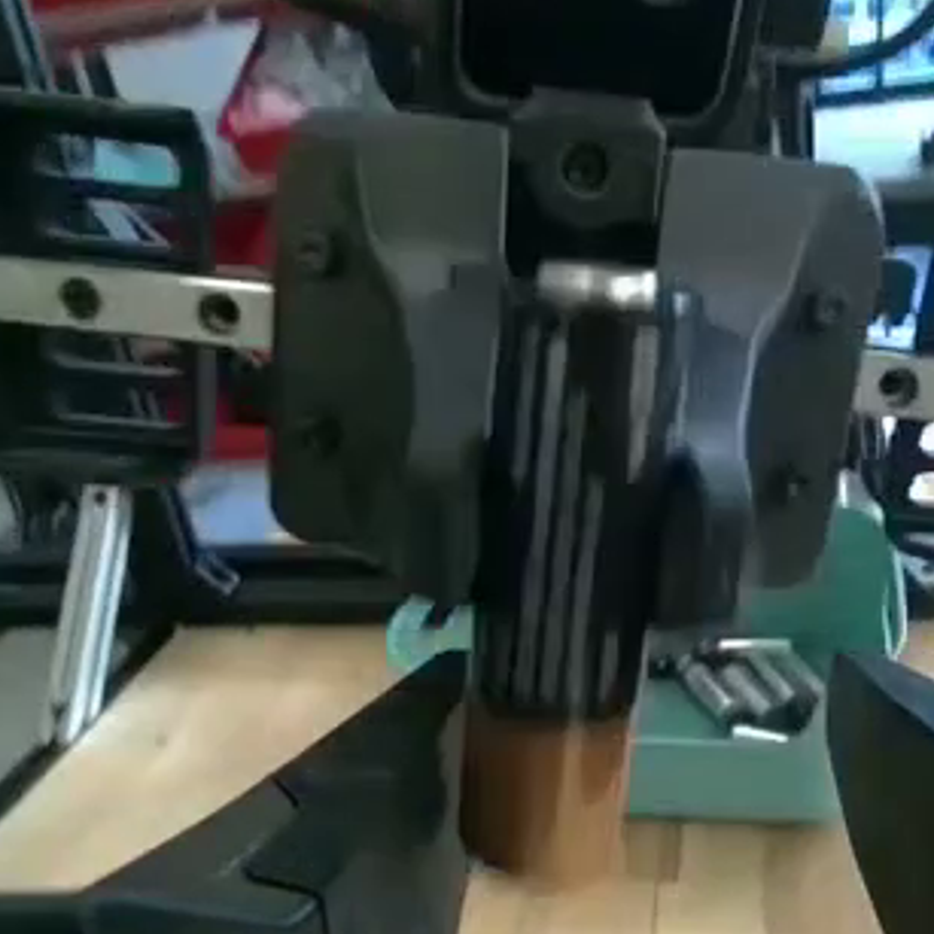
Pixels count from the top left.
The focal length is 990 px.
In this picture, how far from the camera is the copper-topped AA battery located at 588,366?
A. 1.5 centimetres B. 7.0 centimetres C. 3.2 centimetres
B.
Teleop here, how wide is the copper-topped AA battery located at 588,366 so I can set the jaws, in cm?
1.3 centimetres.
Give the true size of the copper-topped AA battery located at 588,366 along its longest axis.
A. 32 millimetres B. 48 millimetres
B.
